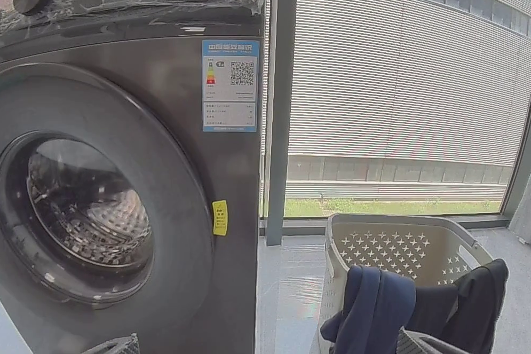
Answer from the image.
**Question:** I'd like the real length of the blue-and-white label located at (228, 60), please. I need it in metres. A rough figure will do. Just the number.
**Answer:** 0.11

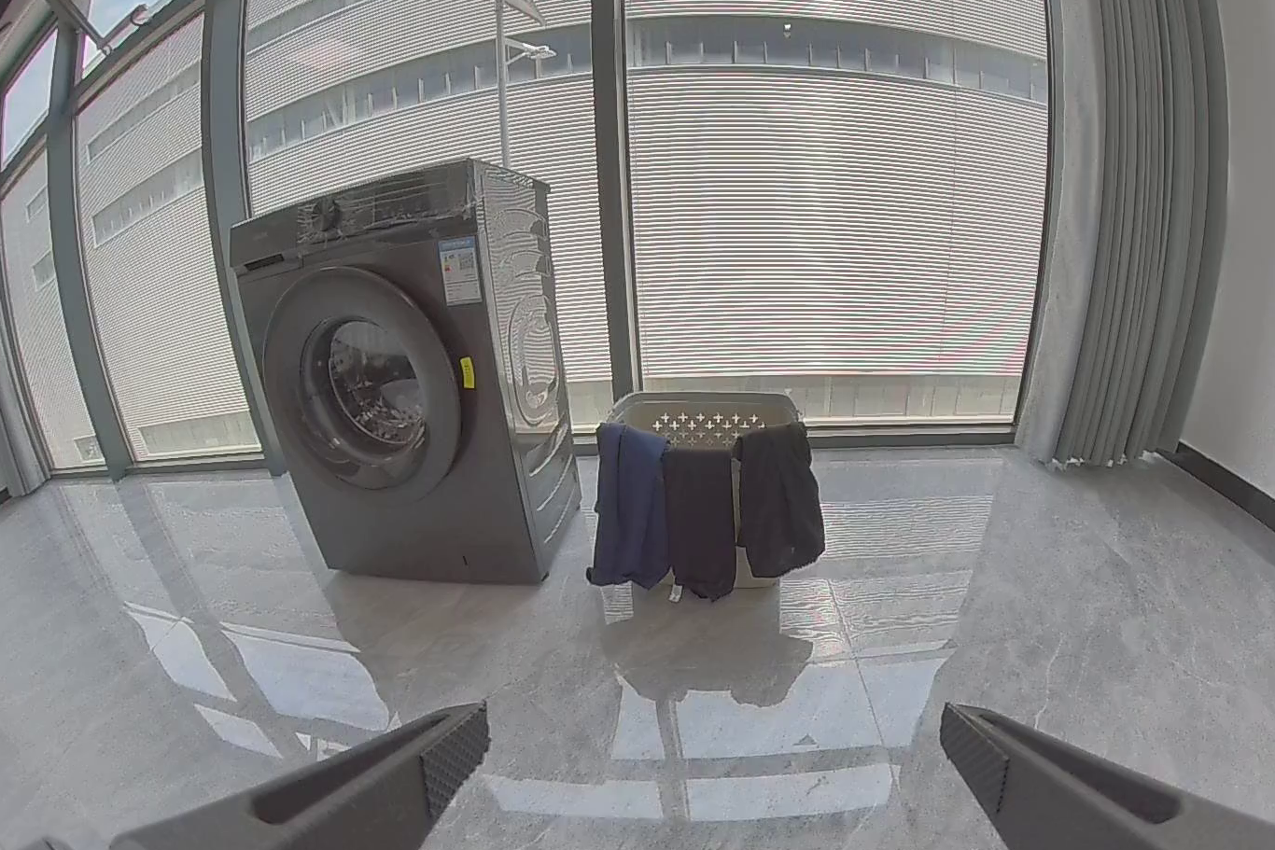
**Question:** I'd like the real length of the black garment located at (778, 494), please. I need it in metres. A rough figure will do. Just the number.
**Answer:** 0.25

